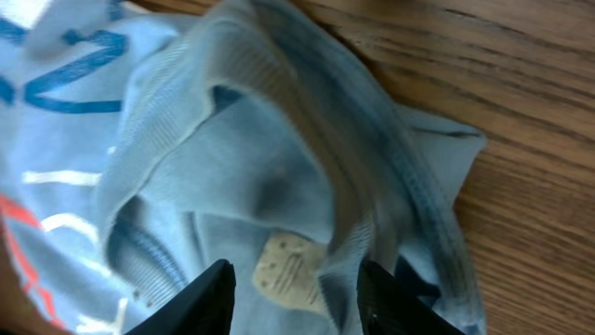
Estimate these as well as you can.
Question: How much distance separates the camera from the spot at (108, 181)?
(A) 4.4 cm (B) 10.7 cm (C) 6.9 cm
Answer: (B) 10.7 cm

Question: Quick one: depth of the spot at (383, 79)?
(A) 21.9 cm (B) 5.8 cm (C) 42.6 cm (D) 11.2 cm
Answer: (D) 11.2 cm

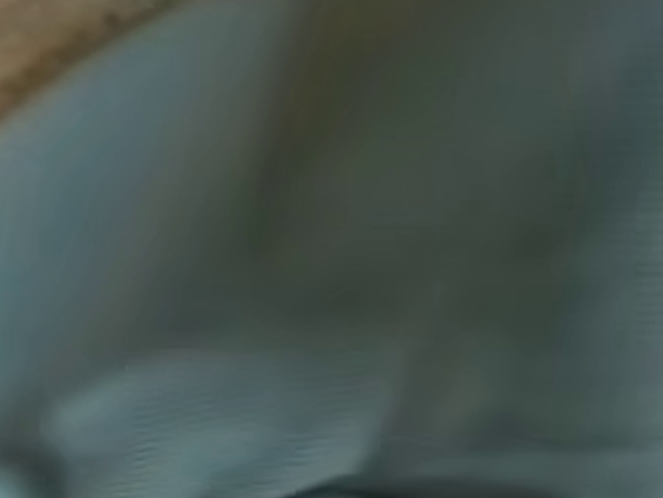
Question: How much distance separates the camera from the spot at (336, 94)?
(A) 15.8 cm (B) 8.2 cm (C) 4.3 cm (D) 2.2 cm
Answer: (B) 8.2 cm

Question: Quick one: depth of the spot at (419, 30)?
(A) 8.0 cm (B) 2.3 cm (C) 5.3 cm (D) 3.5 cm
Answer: (A) 8.0 cm

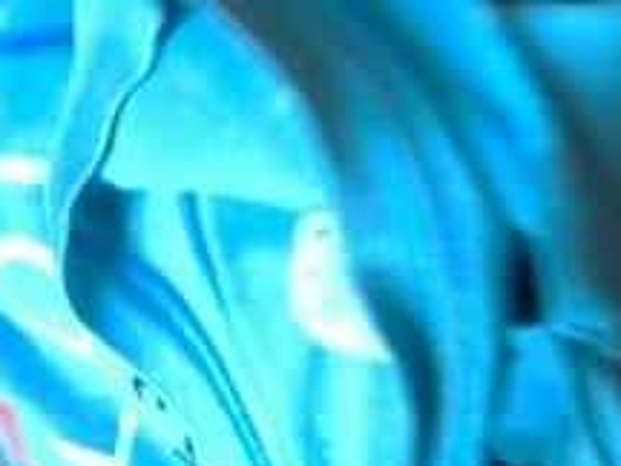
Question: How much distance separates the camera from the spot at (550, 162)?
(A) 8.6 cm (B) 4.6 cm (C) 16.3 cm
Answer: (C) 16.3 cm

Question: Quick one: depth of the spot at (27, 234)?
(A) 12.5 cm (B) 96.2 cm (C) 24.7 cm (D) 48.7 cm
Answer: (C) 24.7 cm

